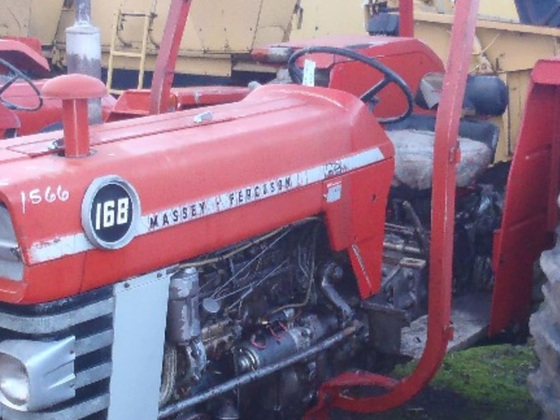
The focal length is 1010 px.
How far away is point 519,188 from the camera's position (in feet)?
10.3

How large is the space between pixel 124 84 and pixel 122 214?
284 inches

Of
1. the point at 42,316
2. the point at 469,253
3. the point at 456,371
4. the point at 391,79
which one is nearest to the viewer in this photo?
the point at 42,316

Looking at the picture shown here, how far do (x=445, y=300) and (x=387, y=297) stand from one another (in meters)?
0.31

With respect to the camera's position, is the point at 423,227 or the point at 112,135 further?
the point at 423,227

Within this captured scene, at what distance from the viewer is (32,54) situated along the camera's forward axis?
18.3ft

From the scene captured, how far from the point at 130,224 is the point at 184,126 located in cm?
50

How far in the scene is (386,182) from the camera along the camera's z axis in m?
3.04

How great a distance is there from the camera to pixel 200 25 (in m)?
7.85

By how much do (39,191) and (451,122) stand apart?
122 centimetres

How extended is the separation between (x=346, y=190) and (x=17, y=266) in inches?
44.1

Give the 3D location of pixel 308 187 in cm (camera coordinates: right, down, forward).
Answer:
(8, -6, 275)

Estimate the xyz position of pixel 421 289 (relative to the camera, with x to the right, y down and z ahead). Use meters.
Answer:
(0.46, 0.26, 3.31)

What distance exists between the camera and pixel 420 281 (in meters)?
3.31

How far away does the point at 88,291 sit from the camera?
2.18 m

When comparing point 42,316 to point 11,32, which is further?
point 11,32

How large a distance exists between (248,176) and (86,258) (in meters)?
0.56

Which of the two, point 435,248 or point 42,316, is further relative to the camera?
point 435,248

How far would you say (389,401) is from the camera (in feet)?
10.1

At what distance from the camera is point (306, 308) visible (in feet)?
9.67

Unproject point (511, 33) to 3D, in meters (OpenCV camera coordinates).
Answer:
(1.30, -0.99, 5.73)

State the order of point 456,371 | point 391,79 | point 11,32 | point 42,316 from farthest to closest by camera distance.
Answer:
point 11,32 → point 456,371 → point 391,79 → point 42,316

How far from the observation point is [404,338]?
317 centimetres
